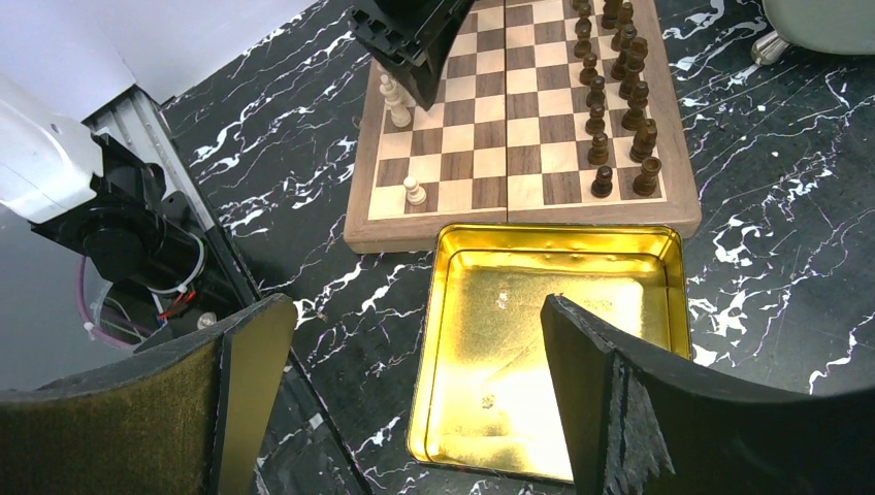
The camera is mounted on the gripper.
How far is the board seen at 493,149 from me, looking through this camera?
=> 395mm.
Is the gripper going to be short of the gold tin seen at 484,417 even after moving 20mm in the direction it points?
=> Yes.
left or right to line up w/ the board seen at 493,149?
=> Right.
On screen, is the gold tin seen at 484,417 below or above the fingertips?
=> Below.
